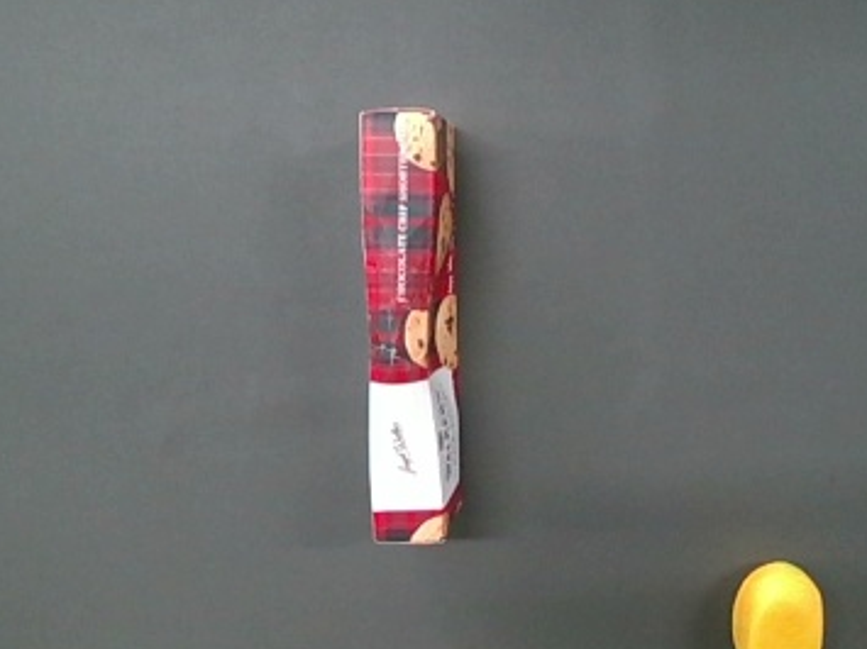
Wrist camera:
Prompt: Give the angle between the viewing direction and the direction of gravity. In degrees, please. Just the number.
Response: 6

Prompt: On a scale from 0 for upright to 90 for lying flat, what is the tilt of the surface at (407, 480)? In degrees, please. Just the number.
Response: 85

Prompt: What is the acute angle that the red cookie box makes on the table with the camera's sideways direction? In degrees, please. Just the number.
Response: 88

